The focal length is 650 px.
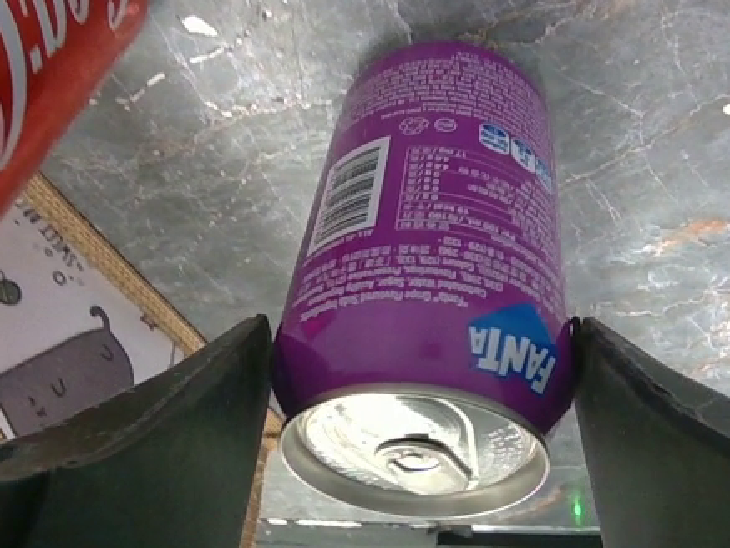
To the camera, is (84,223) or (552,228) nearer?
(552,228)

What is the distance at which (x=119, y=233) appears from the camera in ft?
0.875

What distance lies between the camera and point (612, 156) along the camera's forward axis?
8.04 inches

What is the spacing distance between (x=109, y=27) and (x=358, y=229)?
81 mm

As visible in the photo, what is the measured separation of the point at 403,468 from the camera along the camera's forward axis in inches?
5.44

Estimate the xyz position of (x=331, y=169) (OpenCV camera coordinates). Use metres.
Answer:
(-0.008, -0.026, 0.163)

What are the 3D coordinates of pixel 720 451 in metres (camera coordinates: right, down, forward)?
(0.040, 0.020, 0.070)

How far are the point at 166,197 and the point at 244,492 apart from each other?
14.6cm

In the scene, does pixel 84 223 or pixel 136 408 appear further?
pixel 84 223

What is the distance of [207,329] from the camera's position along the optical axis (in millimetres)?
309

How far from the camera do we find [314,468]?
142mm

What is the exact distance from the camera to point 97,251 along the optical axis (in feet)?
0.888

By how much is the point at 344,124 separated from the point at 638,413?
111 millimetres

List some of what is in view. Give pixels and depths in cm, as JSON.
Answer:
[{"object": "canvas bag", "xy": [44, 314], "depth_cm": 24.7}]

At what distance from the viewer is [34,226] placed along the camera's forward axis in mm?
255

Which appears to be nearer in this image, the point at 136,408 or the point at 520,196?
the point at 136,408

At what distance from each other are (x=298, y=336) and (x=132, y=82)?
126 mm

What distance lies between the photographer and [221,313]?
0.297 meters
